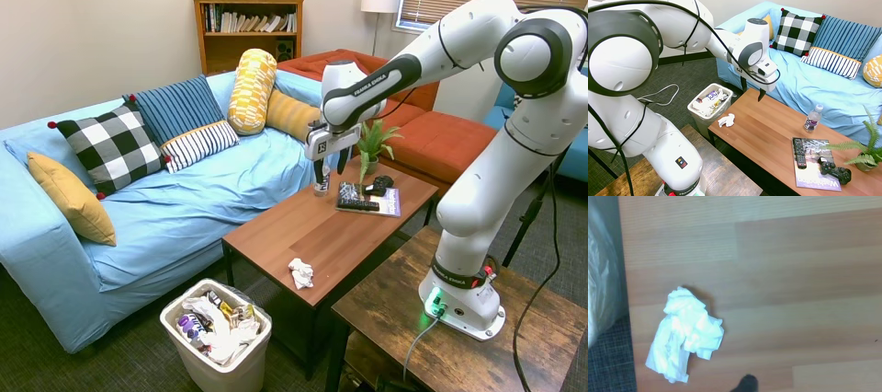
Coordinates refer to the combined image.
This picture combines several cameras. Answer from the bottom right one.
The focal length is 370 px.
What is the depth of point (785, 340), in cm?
44.1
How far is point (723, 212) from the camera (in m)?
0.443
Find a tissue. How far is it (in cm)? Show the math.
Location: (684, 334)
Opposite edges: (657, 328), (717, 349)
Span in the image = sqrt((717 - 657)**2 + (349 - 328)**2) = 64 px
Real span ~ 7.2 cm
Distance = focal length * real span / span in the image = 370 * 7.2 / 64 = 41.6 cm
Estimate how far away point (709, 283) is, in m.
0.443
